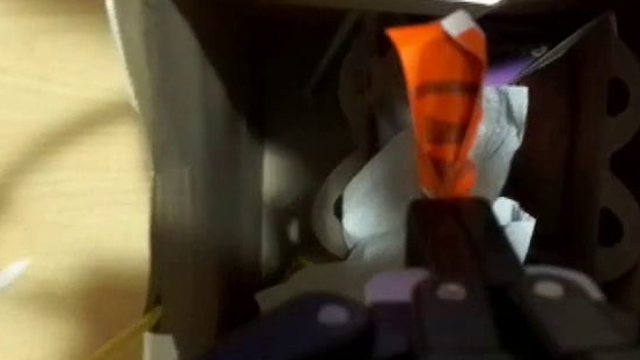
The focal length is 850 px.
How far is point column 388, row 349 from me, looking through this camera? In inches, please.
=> about 4.8 in
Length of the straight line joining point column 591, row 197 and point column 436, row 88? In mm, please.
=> about 247 mm
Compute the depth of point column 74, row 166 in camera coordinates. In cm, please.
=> about 60.9 cm
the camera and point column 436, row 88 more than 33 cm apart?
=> nope
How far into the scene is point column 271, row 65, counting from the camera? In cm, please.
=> about 54.1 cm
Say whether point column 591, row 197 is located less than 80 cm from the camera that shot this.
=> yep
